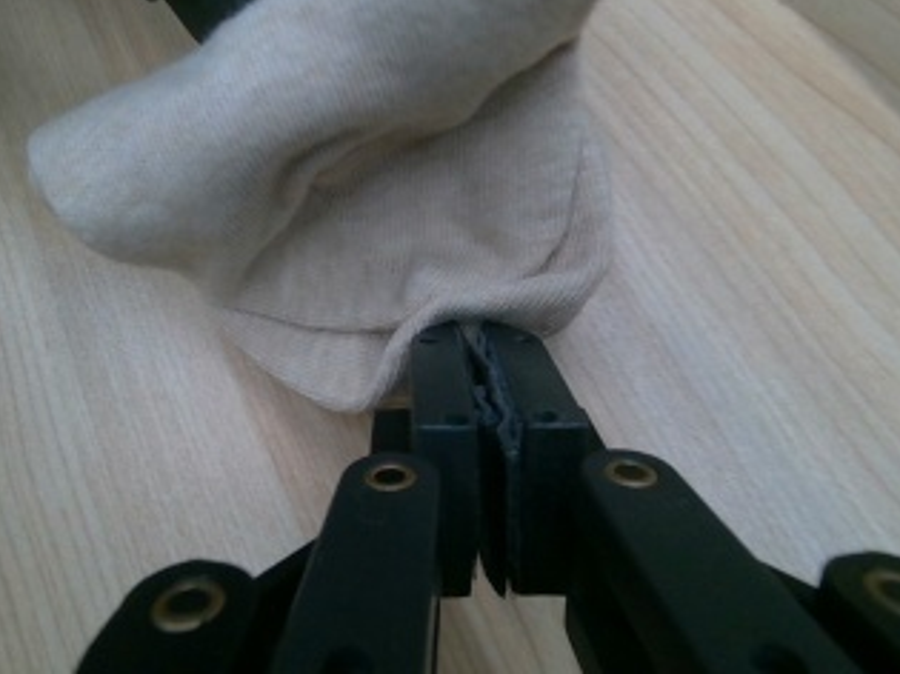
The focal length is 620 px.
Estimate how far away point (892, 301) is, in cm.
12.1
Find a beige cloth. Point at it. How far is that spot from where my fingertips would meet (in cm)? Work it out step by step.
Where the fingertips would meet: at (465, 367), depth ≈ 11.2 cm
Beige cloth: at (370, 95), depth ≈ 8.3 cm
Ahead = object depth − fingertip depth = 8.3 − 11.2 = -2.9 cm
Right of the fingertips ≈ -1.5 cm
Down from the fingertips ≈ -3.8 cm
Distance = √(ahead² + right² + down²) = √((-2.9)² + (-1.5)² + (-3.8)²) = 5.0 cm
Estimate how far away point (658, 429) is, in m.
0.114
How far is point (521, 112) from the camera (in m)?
0.092
